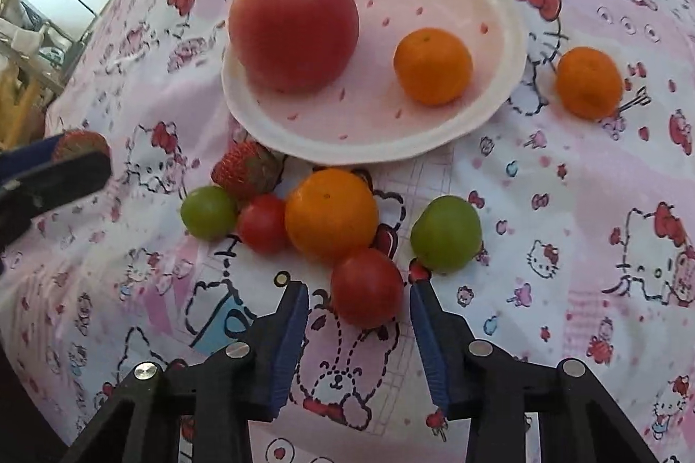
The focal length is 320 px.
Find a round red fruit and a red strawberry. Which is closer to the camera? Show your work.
Round red fruit: at (367, 286), depth ≈ 12.3 cm
Red strawberry: at (248, 171), depth ≈ 15.8 cm
Depths: 12.3 < 15.8
Closer: round red fruit
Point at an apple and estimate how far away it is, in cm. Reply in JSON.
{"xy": [294, 21], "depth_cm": 14.5}
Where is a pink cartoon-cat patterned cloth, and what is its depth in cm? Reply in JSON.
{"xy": [586, 251], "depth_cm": 12.7}
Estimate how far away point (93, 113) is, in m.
0.213
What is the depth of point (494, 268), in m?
0.136
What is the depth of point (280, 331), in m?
0.087
